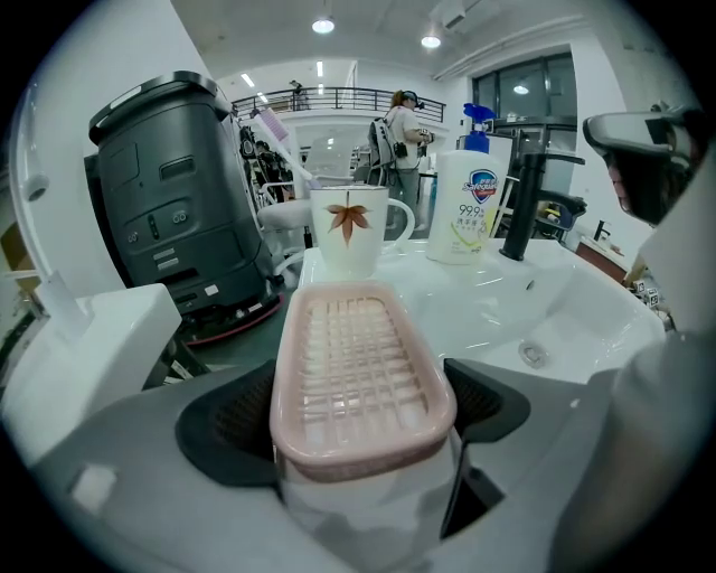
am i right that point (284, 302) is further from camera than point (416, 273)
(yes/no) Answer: Yes
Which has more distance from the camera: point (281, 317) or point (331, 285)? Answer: Point (281, 317)
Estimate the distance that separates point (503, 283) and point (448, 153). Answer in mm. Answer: 172 mm
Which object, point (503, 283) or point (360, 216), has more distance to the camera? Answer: Point (503, 283)
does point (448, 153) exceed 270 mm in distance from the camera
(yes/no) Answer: No
